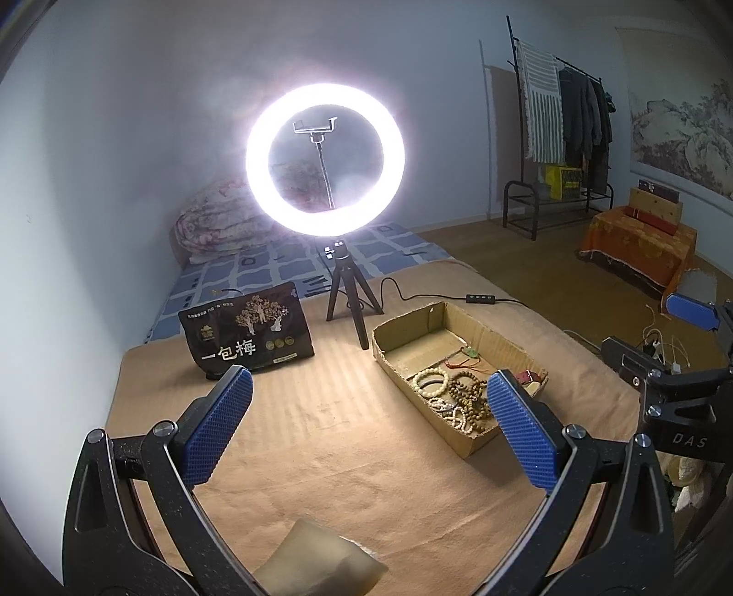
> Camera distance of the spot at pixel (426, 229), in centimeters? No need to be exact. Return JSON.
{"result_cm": 207}
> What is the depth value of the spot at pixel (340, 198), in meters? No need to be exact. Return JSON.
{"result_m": 0.46}
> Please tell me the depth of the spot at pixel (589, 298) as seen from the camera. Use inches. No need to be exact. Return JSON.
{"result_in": 42}
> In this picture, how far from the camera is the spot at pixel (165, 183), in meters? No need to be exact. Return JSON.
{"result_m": 0.98}
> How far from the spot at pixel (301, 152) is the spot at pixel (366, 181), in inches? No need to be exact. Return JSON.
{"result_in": 41}
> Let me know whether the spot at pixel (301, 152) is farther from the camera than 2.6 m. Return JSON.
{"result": false}
